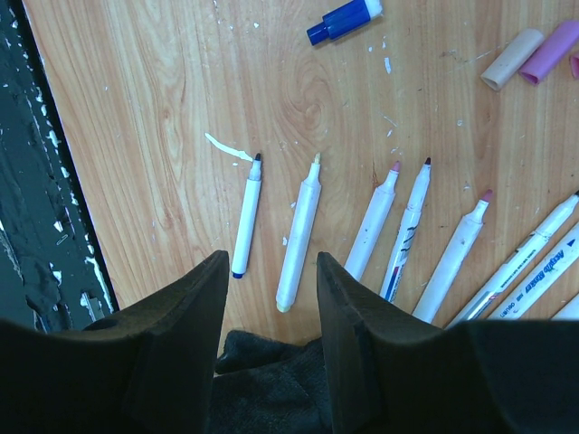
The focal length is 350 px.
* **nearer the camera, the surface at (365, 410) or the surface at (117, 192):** The surface at (365, 410)
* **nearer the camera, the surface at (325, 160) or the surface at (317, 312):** The surface at (325, 160)
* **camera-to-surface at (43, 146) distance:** 9.4 inches
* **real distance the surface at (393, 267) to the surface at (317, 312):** 2.6 inches
